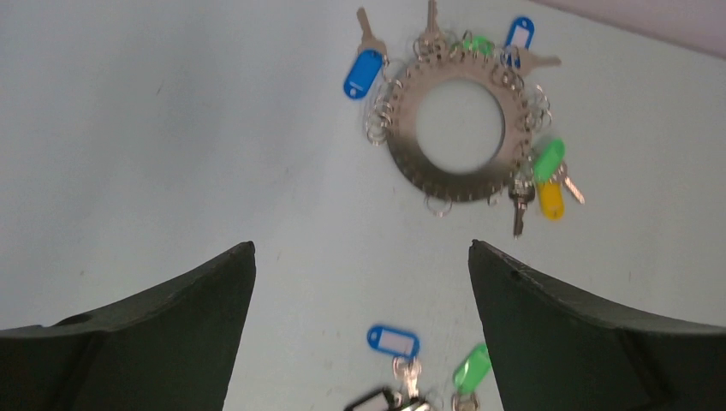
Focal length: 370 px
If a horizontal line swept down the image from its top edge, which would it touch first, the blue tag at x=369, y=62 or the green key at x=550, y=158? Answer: the blue tag
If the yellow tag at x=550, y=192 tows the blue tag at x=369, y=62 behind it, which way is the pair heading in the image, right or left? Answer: right
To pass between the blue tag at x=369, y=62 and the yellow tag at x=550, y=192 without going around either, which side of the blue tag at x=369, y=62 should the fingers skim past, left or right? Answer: right
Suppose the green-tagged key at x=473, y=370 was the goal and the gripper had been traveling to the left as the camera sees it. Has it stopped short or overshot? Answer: overshot
